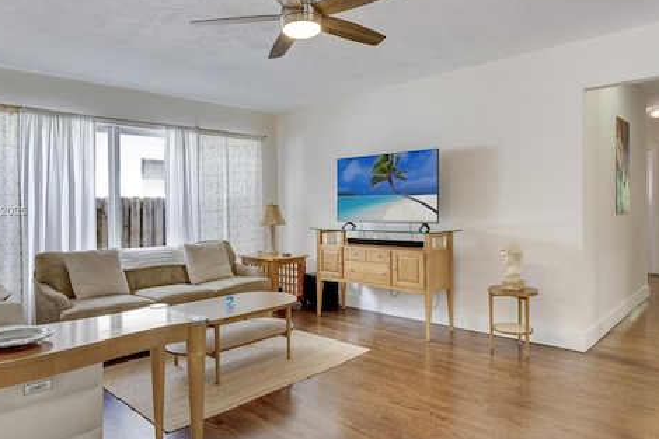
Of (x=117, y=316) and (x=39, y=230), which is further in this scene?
(x=39, y=230)

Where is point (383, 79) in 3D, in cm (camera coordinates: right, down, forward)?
(57, -152, 482)

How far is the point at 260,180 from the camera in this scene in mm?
6182

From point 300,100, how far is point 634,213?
14.2 feet

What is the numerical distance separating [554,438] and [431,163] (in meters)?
2.66

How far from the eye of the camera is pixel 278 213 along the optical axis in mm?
5784

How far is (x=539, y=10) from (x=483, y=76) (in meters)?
1.26

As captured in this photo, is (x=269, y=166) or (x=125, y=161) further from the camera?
(x=269, y=166)

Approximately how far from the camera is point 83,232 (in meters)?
4.43

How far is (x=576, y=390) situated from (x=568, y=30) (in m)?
2.67

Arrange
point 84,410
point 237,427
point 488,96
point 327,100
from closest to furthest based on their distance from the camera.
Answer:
point 84,410, point 237,427, point 488,96, point 327,100

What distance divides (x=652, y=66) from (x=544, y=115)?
0.81 metres

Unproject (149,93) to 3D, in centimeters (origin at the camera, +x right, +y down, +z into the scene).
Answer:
(-212, -148, 499)

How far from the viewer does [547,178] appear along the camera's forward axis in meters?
4.09

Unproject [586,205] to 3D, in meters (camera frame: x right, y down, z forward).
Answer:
(2.20, -0.12, 3.99)

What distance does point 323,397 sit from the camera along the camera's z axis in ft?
9.75

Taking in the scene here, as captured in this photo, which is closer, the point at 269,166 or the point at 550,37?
the point at 550,37

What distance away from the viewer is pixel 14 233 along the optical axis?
395cm

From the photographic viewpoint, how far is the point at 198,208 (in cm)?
539

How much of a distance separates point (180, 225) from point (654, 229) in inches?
303

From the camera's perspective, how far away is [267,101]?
5.69m

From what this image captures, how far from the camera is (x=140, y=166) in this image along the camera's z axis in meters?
4.99

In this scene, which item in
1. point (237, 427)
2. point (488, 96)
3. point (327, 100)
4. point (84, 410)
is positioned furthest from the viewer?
point (327, 100)
